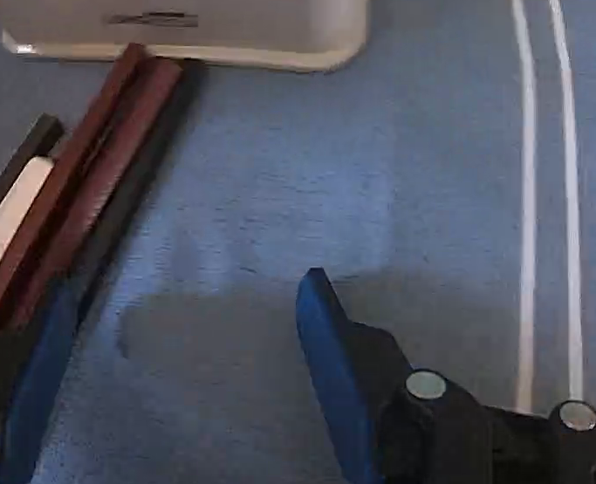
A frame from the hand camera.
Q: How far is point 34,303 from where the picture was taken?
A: Approximately 0.126 metres.
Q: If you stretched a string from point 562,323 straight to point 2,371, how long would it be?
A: 0.120 metres
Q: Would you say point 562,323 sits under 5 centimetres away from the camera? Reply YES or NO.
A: NO.
